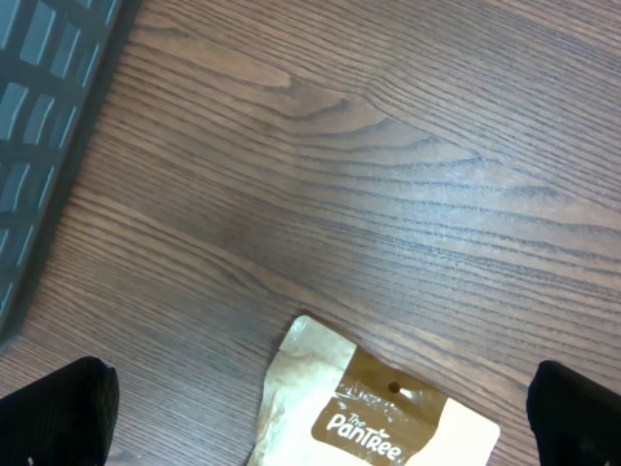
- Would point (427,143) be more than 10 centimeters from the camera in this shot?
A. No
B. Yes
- B
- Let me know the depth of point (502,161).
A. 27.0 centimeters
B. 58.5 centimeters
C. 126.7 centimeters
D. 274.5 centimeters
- A
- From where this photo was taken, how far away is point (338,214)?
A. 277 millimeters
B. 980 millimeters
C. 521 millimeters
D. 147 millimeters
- A
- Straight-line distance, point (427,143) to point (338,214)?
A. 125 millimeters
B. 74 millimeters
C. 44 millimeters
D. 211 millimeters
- B
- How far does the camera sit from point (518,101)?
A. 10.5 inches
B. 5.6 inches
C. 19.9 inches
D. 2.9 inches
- A
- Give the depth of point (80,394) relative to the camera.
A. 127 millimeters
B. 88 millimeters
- B
